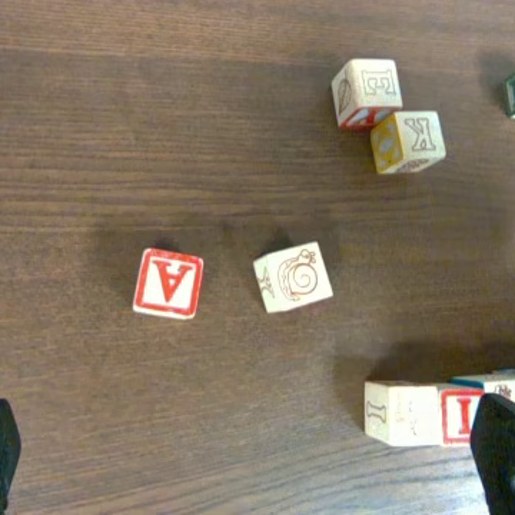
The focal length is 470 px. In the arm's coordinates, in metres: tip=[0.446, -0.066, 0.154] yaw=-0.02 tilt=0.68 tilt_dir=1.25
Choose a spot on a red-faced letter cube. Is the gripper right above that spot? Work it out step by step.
Red-faced letter cube: at (170, 281)
Where the gripper would land: (174, 376)
Error right in the picture: about -0.007 m
Error up in the picture: about 0.047 m
Picture right, in the arm's axes = (cos(yaw), sin(yaw)) = (cos(-0.02), sin(-0.02)) = (1.000, -0.020)
Picture up, in the arm's axes = (-sin(yaw), cos(yaw)) = (0.020, 1.000)
Move = error right * picture right + error up * picture up = -0.007 * (1.000, -0.020) + 0.047 * (0.020, 1.000) = (-0.006, 0.047) m
Goal = tip + move = (0.446, -0.066) + (-0.006, 0.047) = (0.440, -0.019) m
Distance to move = sqrt((-0.006)^2 + 0.047^2) = 0.047 m
Lined up (within 0.02 m)? 0.047 >= 0.02, so no
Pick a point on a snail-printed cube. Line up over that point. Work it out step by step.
Snail-printed cube: at (293, 276)
Where the gripper would land: (174, 376)
Error right in the picture: about 0.057 m
Error up in the picture: about 0.052 m
Picture right, in the arm's axes = (cos(yaw), sin(yaw)) = (cos(-0.02), sin(-0.02)) = (1.000, -0.020)
Picture up, in the arm's axes = (-sin(yaw), cos(yaw)) = (0.020, 1.000)
Move = error right * picture right + error up * picture up = 0.057 * (1.000, -0.020) + 0.052 * (0.020, 1.000) = (0.058, 0.051) m
Goal = tip + move = (0.446, -0.066) + (0.058, 0.051) = (0.504, -0.015) m
Distance to move = sqrt(0.058^2 + 0.051^2) = 0.077 m
Lined up before the move (within 0.02 m)? 0.077 >= 0.02, so no
